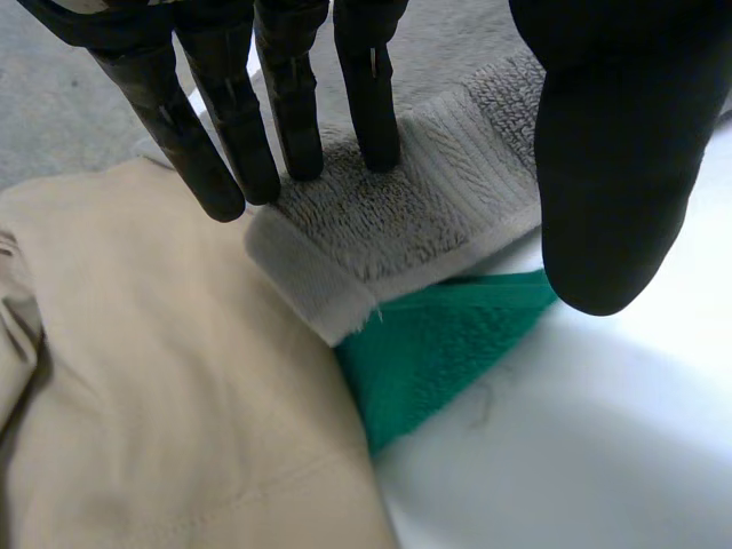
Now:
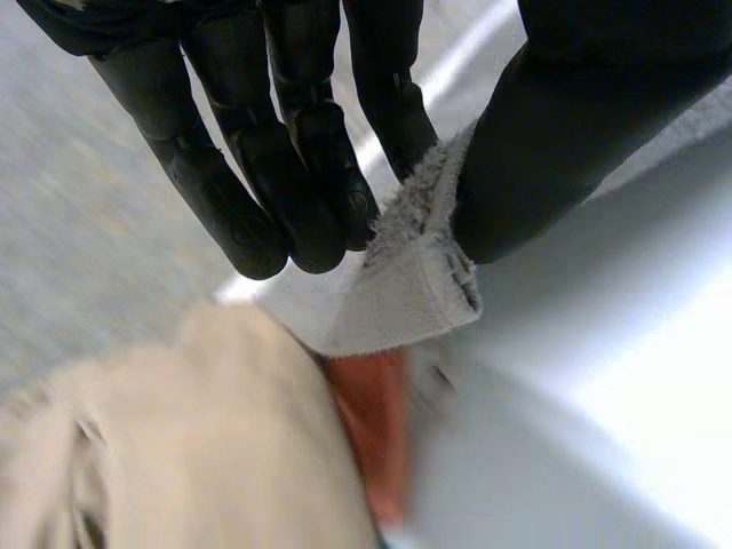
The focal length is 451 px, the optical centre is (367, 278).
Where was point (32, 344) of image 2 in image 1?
out of view
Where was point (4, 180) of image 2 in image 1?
out of view
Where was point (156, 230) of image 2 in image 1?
[23, 129]
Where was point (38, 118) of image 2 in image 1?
out of view
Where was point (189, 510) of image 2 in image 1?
[122, 275]
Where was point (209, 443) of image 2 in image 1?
[132, 226]
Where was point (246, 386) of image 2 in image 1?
[160, 186]
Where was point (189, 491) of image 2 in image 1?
[118, 262]
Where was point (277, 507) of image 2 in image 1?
[207, 259]
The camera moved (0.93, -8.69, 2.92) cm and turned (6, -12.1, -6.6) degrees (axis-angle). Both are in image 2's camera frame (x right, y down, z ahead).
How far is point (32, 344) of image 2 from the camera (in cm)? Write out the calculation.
Match in image 1: out of view, so can't triangulate
Depth ≈ 52.1 cm
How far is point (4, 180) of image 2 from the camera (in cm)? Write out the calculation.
Match in image 1: out of view, so can't triangulate
Depth ≈ 47.2 cm
